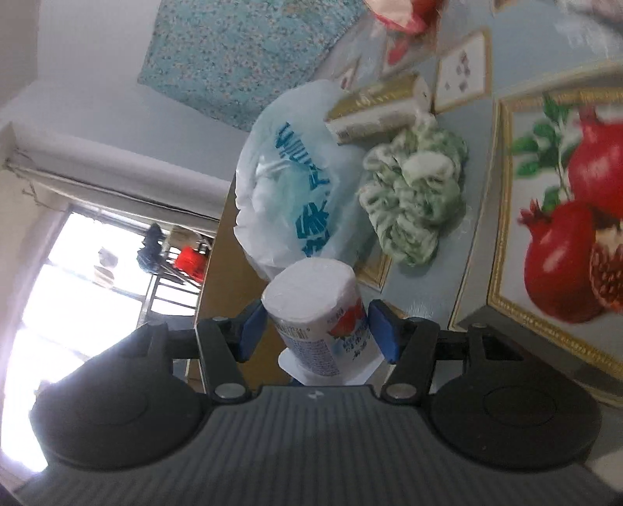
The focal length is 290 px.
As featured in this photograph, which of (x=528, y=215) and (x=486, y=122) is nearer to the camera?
(x=528, y=215)

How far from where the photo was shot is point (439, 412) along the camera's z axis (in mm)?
48

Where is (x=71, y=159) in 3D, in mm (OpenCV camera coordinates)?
(-1726, -560, 1466)

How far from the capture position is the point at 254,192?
11.64 inches

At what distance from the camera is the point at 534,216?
106 millimetres

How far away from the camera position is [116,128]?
1520 millimetres

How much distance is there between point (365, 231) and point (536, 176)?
15.0 cm

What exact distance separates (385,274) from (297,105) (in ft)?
0.672

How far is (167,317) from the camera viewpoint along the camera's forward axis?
246.9cm

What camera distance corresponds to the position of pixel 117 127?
1523mm

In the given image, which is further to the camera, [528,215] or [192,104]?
[192,104]

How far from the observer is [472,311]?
13.1 cm

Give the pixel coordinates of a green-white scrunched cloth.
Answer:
[417, 195]

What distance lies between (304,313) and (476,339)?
64 millimetres

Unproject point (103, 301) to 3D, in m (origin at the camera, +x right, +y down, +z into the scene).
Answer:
(-2.148, 0.646, 2.343)

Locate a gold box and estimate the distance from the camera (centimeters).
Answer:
(378, 109), 20.3 centimeters

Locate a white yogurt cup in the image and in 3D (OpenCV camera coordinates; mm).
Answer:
[317, 311], at (1, 28, 110)

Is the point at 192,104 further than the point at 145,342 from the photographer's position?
Yes

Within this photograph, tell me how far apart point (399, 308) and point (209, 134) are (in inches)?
79.99

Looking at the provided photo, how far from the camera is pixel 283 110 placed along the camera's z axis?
31.2 cm
